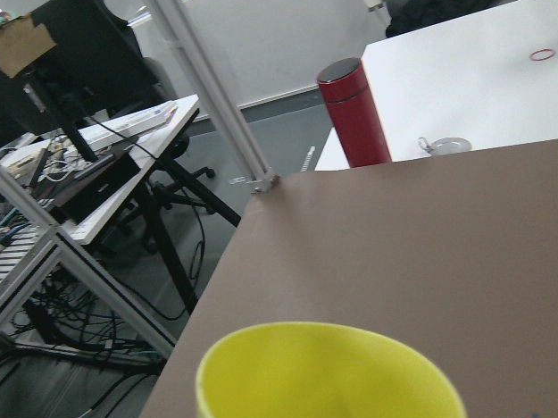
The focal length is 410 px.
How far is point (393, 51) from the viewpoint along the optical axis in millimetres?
1025

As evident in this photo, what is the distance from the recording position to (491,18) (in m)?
0.937

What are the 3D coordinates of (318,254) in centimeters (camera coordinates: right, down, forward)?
(4.6, 5.4, 48.8)

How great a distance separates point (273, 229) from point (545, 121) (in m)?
0.445

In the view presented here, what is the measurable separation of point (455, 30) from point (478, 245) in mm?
752

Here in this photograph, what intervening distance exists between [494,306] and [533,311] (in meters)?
0.029

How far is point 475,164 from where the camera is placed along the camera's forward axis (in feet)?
1.590

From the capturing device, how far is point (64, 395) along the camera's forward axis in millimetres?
1556

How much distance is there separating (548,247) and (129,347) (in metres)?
1.470

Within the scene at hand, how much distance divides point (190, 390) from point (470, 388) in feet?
0.873

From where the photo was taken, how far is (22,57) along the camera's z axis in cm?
117.1

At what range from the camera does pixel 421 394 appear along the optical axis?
15.6 centimetres

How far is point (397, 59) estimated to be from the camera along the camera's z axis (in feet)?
3.237

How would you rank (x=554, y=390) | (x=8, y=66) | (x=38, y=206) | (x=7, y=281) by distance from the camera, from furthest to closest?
(x=8, y=66) → (x=38, y=206) → (x=7, y=281) → (x=554, y=390)

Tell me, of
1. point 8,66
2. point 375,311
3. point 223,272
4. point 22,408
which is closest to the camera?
point 375,311

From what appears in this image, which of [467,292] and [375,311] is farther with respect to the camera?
[375,311]

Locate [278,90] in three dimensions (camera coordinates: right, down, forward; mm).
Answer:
(-6, -821, 2880)

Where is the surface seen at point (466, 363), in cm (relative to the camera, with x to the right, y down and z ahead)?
(15.0, 12.4, 33.1)

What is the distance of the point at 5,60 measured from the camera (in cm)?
117.2

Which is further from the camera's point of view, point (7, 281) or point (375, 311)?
point (7, 281)

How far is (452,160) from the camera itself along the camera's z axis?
19.99 inches

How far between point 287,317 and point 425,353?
146mm

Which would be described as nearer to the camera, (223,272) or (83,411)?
(223,272)
